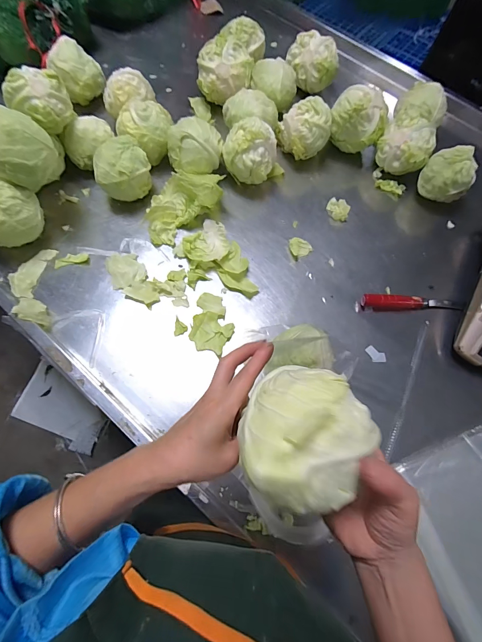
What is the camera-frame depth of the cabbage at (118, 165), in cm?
64.5
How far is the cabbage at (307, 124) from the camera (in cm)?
69.4
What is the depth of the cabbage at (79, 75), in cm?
73.0
